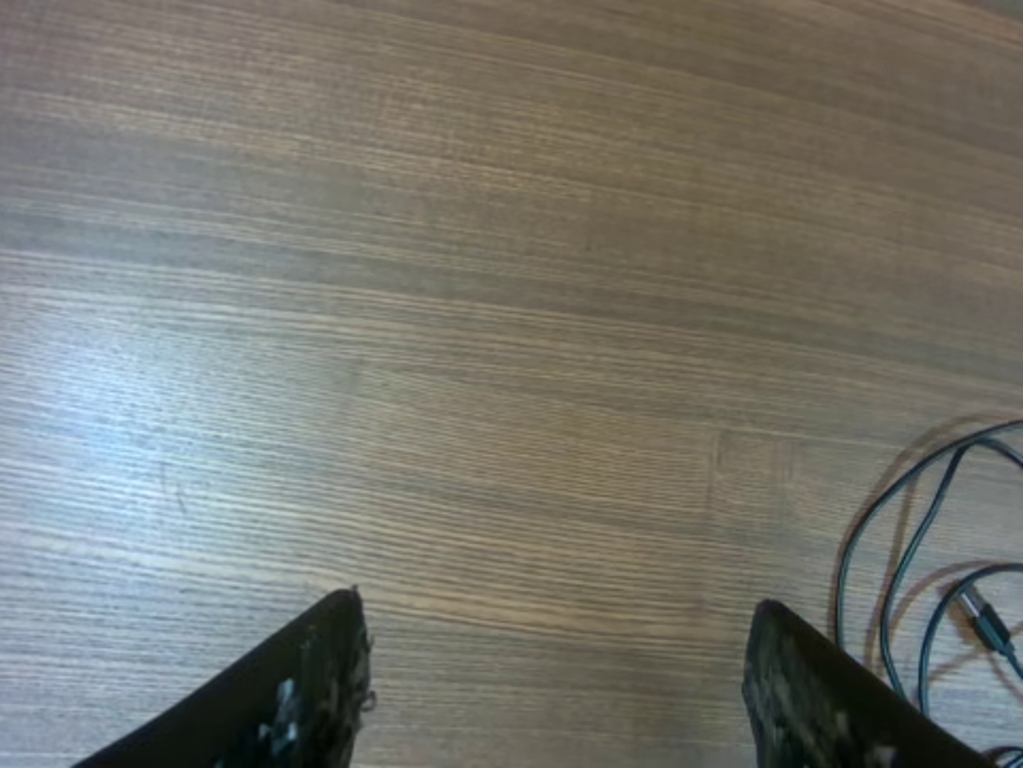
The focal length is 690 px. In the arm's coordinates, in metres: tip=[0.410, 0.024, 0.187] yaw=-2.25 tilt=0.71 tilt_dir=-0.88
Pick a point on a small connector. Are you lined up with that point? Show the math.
Small connector: at (983, 619)
Spot straight below the gripper: (480, 579)
Gap right in the image ≈ 0.238 m
Gap up in the image ≈ -0.018 m
Image right, in the arm's axes = (cos(yaw), sin(yaw)) = (cos(-2.25), sin(-2.25)) = (-0.628, -0.778)
Image up, in the arm's axes = (-sin(yaw), cos(yaw)) = (0.778, -0.628)
Move = gap right × image right + gap up × image up = 0.238 × (-0.628, -0.778) + (-0.018) × (0.778, -0.628) = (-0.163, -0.174) m
Target = tip + move = (0.410, 0.024) + (-0.163, -0.174) = (0.247, -0.150) m
Distance to move = √((-0.163)² + (-0.174)²) = 0.238 m
Lined up (within 0.02 m)? 0.238 ≥ 0.02, so no
